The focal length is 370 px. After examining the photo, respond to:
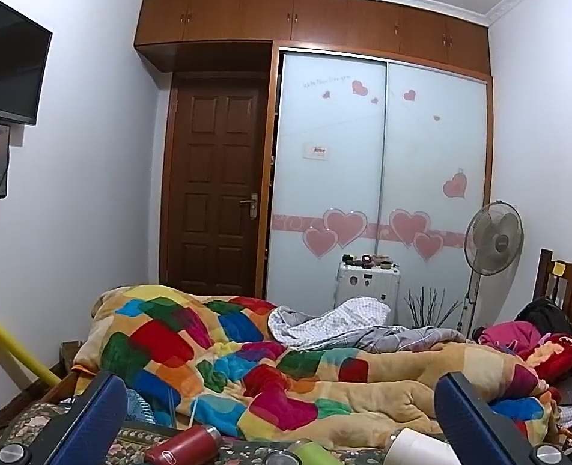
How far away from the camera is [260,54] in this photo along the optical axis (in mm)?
2471

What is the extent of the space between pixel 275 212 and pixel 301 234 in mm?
219

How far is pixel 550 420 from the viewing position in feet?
2.505

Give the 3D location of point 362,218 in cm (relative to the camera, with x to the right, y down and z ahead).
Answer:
(48.9, -9.6, 236.0)

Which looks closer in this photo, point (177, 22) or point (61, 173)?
point (61, 173)

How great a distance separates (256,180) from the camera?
2920 mm

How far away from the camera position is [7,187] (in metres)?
1.207

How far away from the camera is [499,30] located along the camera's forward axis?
202.7cm

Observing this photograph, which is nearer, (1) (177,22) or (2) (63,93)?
(2) (63,93)

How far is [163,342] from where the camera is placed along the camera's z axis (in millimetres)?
909

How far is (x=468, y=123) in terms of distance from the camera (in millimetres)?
2274

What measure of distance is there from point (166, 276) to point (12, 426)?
2520 mm

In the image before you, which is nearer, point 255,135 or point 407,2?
point 407,2

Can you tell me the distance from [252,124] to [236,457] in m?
2.687

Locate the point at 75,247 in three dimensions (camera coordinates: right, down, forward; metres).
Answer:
(-1.165, 0.060, 1.817)

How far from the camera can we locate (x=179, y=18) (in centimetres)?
223.7

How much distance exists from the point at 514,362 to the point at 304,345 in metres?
0.642
